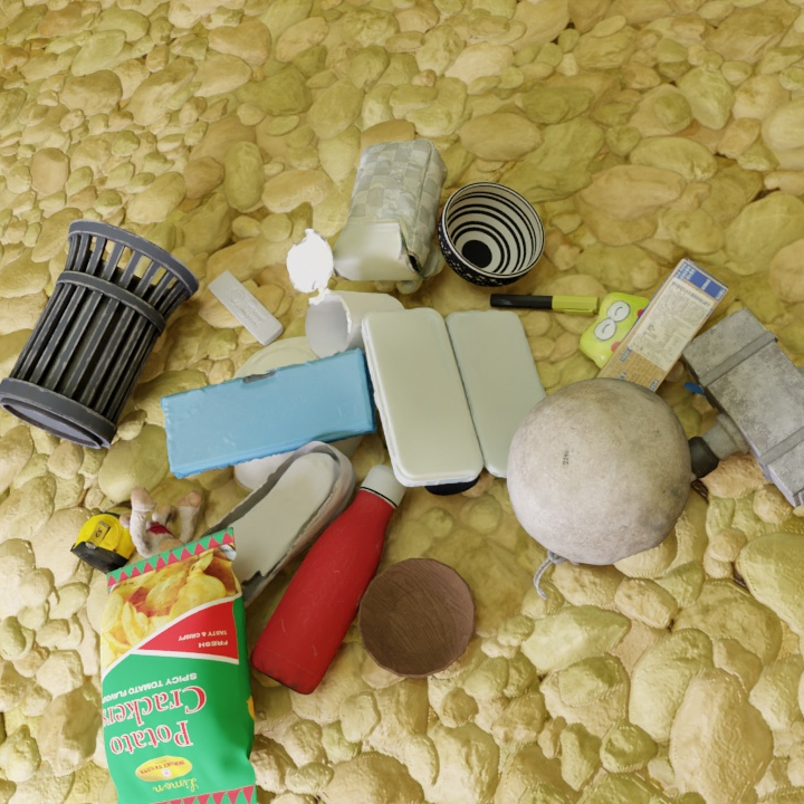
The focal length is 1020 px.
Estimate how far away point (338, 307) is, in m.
1.095
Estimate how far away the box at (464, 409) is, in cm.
105.4
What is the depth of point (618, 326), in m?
1.042
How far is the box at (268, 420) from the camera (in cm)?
108.9
